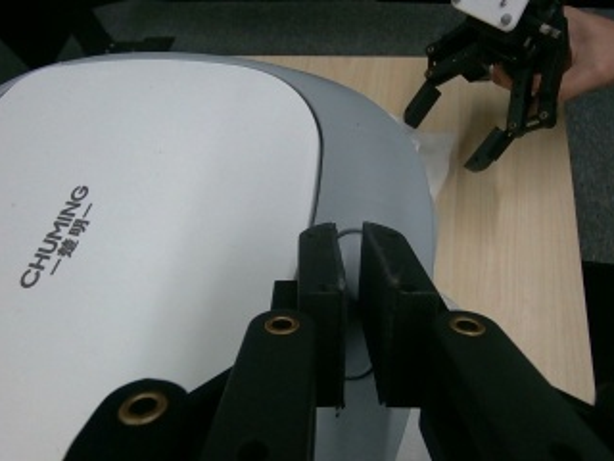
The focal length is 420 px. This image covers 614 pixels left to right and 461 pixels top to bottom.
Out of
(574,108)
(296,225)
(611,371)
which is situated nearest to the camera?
(296,225)

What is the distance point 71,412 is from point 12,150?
104 millimetres

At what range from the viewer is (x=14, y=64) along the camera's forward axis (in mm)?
1759

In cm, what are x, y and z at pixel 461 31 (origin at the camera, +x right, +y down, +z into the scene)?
(13.2, -17.0, 35.4)

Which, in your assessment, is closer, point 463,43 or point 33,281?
point 33,281

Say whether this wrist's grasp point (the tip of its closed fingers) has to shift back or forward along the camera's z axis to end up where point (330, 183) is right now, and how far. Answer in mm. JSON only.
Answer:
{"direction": "forward", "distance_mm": 19}

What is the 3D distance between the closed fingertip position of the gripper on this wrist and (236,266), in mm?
33

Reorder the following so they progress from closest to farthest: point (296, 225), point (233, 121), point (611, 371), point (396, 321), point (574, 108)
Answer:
point (396, 321), point (296, 225), point (233, 121), point (611, 371), point (574, 108)

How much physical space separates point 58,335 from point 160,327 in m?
0.03

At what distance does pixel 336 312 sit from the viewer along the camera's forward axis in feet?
0.25

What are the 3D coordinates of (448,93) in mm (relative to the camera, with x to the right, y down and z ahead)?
(157, -153, 463)

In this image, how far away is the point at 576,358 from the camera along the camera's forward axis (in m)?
0.32

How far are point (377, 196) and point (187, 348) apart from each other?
71 millimetres

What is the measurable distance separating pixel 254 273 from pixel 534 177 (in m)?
0.37

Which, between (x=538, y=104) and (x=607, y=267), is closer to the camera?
(x=538, y=104)

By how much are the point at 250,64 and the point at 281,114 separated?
0.111 feet

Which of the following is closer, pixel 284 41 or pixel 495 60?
pixel 495 60

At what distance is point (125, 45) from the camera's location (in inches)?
60.92

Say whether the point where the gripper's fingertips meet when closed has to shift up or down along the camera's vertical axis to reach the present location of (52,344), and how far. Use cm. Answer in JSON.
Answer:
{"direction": "down", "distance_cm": 2.5}

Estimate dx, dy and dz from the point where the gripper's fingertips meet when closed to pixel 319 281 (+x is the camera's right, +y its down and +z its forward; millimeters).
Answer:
(-8, 2, -34)

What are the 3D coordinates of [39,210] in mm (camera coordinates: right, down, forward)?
(-91, -7, 141)

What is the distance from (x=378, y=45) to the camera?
1.32 m

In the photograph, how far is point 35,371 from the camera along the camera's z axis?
4.53 inches

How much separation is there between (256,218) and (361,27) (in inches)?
56.08

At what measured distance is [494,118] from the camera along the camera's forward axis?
0.44 meters

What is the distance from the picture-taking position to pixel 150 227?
0.432 ft

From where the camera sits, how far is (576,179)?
3.521 feet
